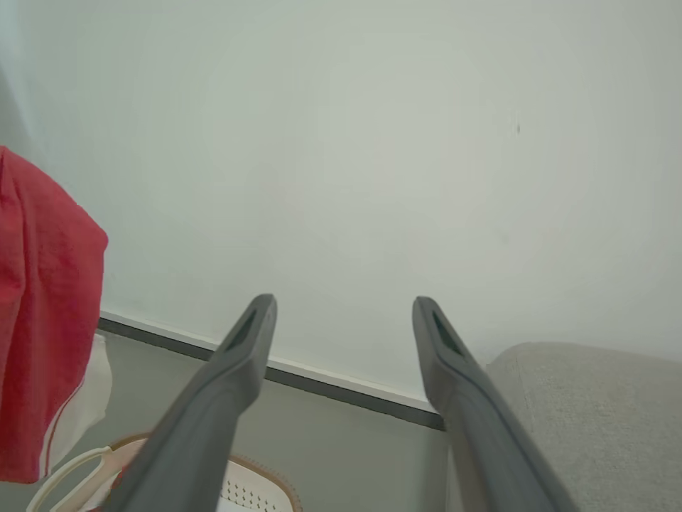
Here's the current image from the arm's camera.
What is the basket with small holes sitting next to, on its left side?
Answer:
The basket is next to the hanging red and white cloth.
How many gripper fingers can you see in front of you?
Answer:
two fingers
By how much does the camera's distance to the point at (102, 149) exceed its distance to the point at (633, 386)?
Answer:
41.5 cm
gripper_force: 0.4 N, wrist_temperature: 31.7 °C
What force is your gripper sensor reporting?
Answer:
My gripper sensor is reporting a force of 0.4 N.
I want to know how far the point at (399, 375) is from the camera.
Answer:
70.4 cm
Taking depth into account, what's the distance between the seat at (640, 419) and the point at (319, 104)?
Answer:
59.2 cm
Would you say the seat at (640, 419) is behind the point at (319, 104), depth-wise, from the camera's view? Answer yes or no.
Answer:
no
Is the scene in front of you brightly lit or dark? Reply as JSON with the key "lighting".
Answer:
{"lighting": "bright"}
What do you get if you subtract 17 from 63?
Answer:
Subtracting 17 from 63 gives 46.
